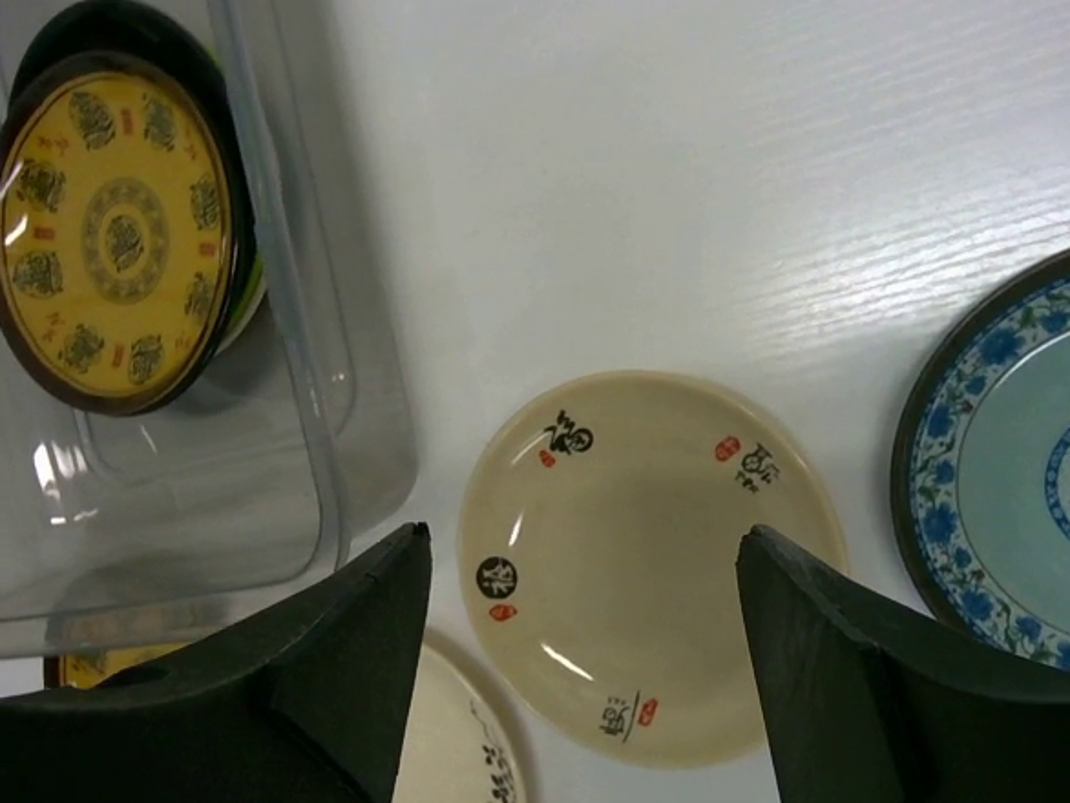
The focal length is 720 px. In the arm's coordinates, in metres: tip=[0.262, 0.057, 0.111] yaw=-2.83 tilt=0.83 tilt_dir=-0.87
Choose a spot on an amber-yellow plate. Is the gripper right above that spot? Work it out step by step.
Amber-yellow plate: pixel (115, 221)
Spot straight below the gripper: (717, 460)
Error right in the image ≈ -0.261 m
Error up in the image ≈ 0.100 m
Image right, in the arm's axes = (cos(yaw), sin(yaw)) = (cos(-2.83), sin(-2.83)) = (-0.952, -0.307)
Image up, in the arm's axes = (-sin(yaw), cos(yaw)) = (0.307, -0.952)
Move = error right · image right + error up · image up = -0.261 · (-0.952, -0.307) + 0.100 · (0.307, -0.952) = (0.279, -0.015) m
Target = tip + move = (0.262, 0.057) + (0.279, -0.015) = (0.541, 0.042) m
Distance to move = √(0.279² + (-0.015)²) = 0.279 m
Lined up (within 0.02 m)? 0.279 ≥ 0.02, so no
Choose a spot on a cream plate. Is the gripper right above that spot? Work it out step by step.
Cream plate: pixel (466, 783)
Spot straight below the gripper: (717, 460)
Error right in the image ≈ -0.111 m
Error up in the image ≈ -0.152 m
Image right, in the arm's axes = (cos(yaw), sin(yaw)) = (cos(-2.83), sin(-2.83)) = (-0.952, -0.307)
Image up, in the arm's axes = (-sin(yaw), cos(yaw)) = (0.307, -0.952)
Move = error right · image right + error up · image up = -0.111 · (-0.952, -0.307) + (-0.152) · (0.307, -0.952) = (0.059, 0.179) m
Target = tip + move = (0.262, 0.057) + (0.059, 0.179) = (0.321, 0.236) m
Distance to move = √(0.059² + 0.179²) = 0.188 m
Lined up (within 0.02 m)? 0.188 ≥ 0.02, so no
